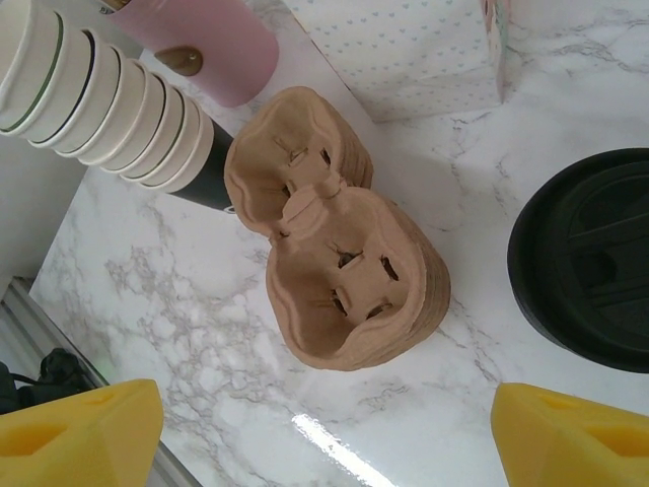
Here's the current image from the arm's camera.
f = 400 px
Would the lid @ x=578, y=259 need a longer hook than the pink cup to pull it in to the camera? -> no
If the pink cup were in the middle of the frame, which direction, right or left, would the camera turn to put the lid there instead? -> right
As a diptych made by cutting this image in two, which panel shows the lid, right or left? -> right
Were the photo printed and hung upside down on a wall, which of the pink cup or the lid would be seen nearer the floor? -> the pink cup
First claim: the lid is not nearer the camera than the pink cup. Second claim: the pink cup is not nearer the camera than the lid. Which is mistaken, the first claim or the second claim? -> the first claim
